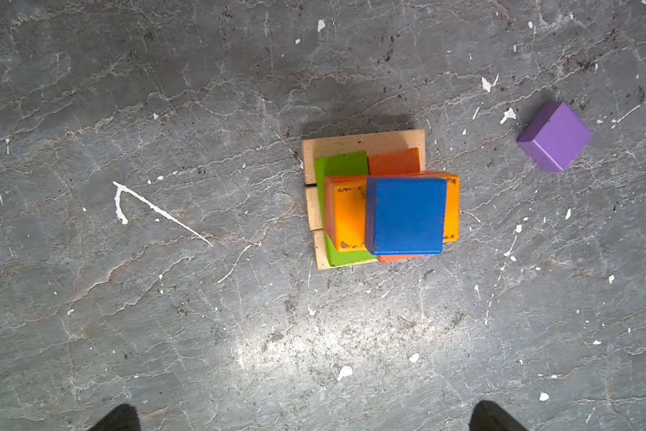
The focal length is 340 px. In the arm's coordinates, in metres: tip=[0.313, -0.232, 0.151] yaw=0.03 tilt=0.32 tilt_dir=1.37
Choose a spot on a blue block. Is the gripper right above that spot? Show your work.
Blue block: pixel (404, 214)
Spot straight below the gripper: (287, 277)
Offset right in the image ≈ 0.046 m
Offset up in the image ≈ 0.050 m
Image right, in the arm's axes = (cos(yaw), sin(yaw)) = (cos(0.03), sin(0.03)) = (1.000, 0.030)
Image up, in the arm's axes = (-sin(yaw), cos(yaw)) = (-0.030, 1.000)
Move = offset right * image right + offset up * image up = 0.046 * (1.000, 0.030) + 0.050 * (-0.030, 1.000) = (0.044, 0.051) m
New position = tip + move = (0.313, -0.232) + (0.044, 0.051) = (0.357, -0.181) m
Distance to move = sqrt(0.044^2 + 0.051^2) = 0.067 m
Lined up (within 0.02 m)? 0.067 >= 0.02, so no
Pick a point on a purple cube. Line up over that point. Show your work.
Purple cube: pixel (555, 136)
Spot straight below the gripper: (287, 277)
Offset right in the image ≈ 0.169 m
Offset up in the image ≈ 0.086 m
Image right, in the arm's axes = (cos(yaw), sin(yaw)) = (cos(0.03), sin(0.03)) = (1.000, 0.030)
Image up, in the arm's axes = (-sin(yaw), cos(yaw)) = (-0.030, 1.000)
Move = offset right * image right + offset up * image up = 0.169 * (1.000, 0.030) + 0.086 * (-0.030, 1.000) = (0.166, 0.091) m
New position = tip + move = (0.313, -0.232) + (0.166, 0.091) = (0.479, -0.141) m
Distance to move = sqrt(0.166^2 + 0.091^2) = 0.189 m
Already lined up (within 0.02 m)? 0.189 >= 0.02, so no
